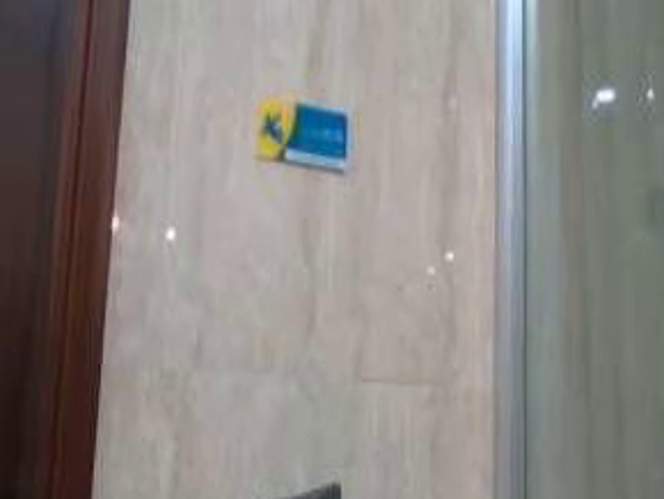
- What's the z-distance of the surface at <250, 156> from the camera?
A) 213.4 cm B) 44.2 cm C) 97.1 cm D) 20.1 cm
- C
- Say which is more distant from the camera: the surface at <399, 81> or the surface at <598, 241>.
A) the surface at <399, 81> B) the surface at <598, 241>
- A
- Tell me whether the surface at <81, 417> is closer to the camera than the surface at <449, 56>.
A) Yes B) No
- A
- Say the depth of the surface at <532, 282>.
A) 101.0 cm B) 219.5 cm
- A
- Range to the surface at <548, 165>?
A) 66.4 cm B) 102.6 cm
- B
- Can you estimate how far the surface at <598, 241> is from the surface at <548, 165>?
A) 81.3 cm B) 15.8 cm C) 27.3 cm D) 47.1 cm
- B
